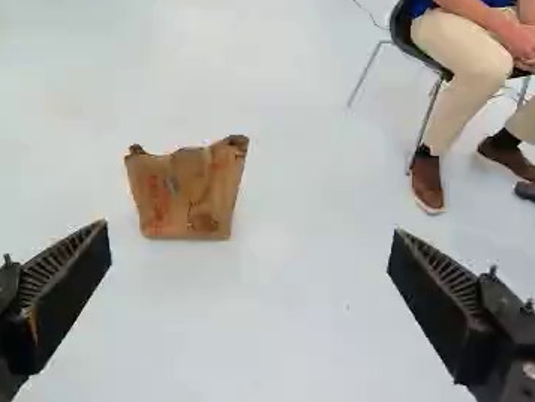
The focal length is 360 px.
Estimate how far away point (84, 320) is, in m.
0.918
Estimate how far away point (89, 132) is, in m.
1.508
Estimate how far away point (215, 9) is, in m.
2.646
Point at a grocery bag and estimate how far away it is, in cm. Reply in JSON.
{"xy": [188, 192], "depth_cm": 103.8}
